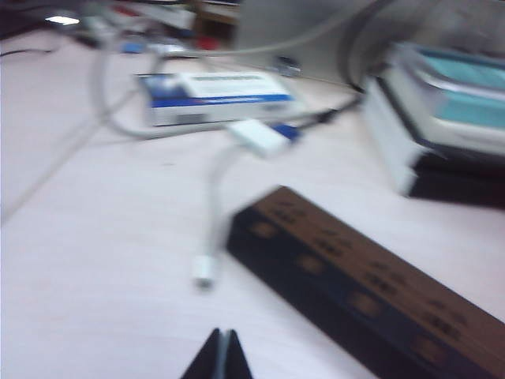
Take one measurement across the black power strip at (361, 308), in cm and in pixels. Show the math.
Real span ≈ 7.5 cm
Edge pixels: (339, 345), (395, 256)
Span in pixels = √((395 - 339)² + (345 - 256)²) = 105 px
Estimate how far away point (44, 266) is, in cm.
24.2
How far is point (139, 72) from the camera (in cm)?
51.5
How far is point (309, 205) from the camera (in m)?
0.290
